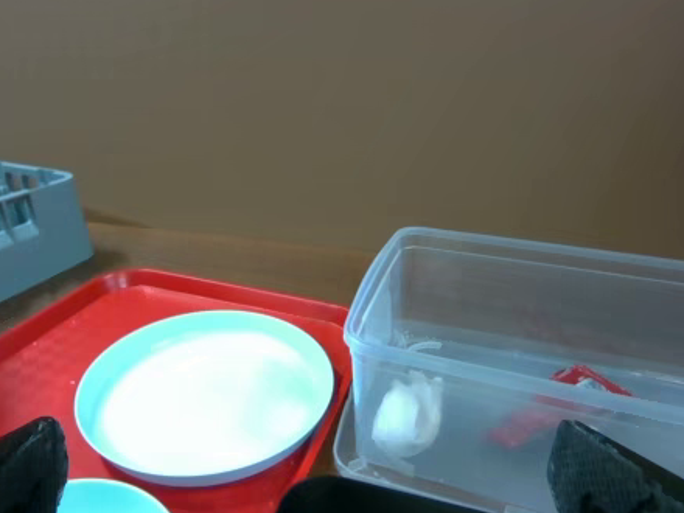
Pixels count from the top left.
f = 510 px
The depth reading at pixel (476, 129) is 55.2 cm.
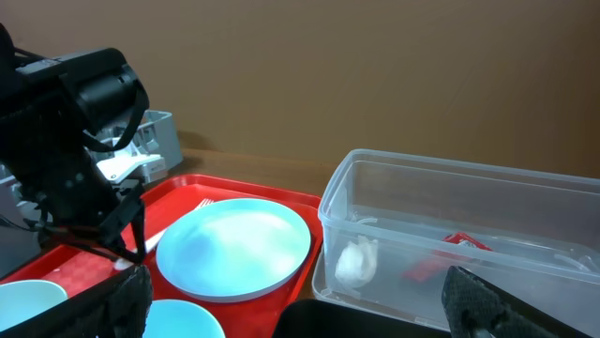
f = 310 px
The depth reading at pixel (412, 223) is 42.5 cm.
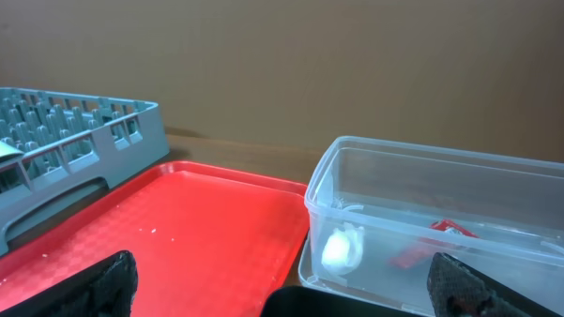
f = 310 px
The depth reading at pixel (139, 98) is 70.9 cm.
